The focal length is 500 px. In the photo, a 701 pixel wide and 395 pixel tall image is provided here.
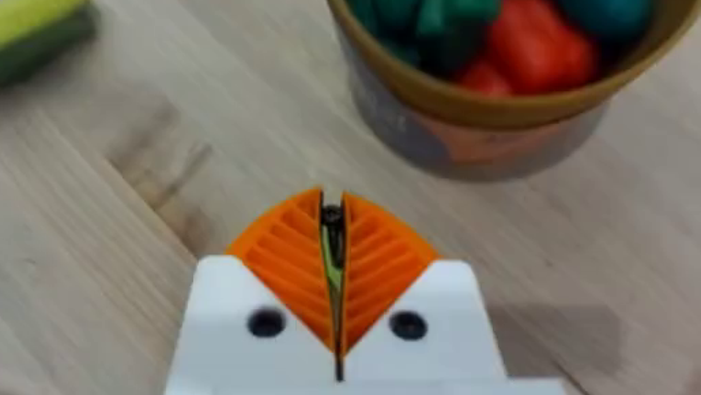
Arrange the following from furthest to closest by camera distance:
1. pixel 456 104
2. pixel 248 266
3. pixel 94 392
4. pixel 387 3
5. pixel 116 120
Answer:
pixel 116 120, pixel 94 392, pixel 387 3, pixel 456 104, pixel 248 266

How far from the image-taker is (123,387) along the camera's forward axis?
0.24 m

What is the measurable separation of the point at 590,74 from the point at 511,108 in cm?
7.3

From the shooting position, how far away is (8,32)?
9.82 inches

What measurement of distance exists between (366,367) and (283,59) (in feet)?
0.67

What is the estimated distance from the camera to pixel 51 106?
0.27 m

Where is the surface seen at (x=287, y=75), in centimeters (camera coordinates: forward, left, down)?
(27.7, 3.5, -6.8)

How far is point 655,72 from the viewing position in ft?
0.92

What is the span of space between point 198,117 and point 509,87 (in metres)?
0.16

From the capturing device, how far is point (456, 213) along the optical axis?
10.22 inches

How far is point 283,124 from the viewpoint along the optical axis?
0.887 ft

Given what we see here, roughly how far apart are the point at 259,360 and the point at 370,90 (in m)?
0.12

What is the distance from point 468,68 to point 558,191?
3.46 inches

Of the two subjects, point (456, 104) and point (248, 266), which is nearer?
point (248, 266)

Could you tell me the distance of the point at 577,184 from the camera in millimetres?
264

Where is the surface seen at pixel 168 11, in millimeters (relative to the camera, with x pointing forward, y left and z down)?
(286, 107, -109)

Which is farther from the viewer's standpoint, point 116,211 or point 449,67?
point 116,211

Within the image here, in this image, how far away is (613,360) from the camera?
24.3 centimetres

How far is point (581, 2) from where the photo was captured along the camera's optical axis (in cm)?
20.9

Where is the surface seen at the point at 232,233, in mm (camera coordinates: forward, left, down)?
(255, 62, 19)

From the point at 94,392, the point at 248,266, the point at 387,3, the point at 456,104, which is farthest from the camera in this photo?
the point at 94,392

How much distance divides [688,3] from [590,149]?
0.322 ft
